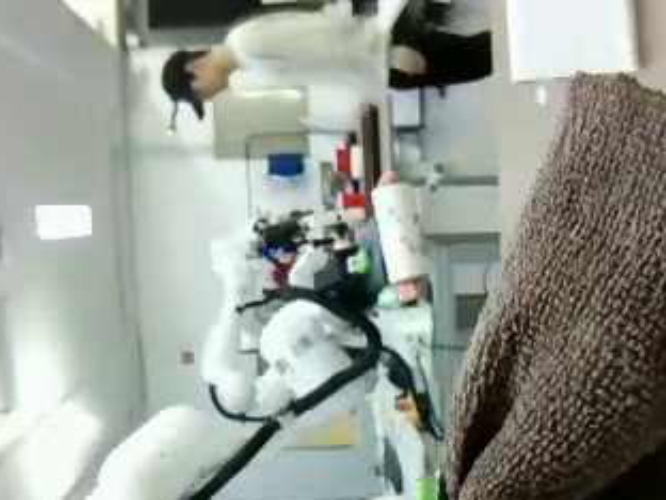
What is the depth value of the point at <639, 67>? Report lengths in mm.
Maybe 611 mm.
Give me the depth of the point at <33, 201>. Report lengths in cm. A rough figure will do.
Its depth is about 390 cm.
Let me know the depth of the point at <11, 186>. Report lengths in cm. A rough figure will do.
Roughly 360 cm.
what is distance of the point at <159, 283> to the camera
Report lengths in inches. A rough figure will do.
227 in or so.
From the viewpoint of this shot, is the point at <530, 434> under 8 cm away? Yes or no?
No
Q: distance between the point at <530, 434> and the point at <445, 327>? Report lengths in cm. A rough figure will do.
Around 223 cm, point to point.
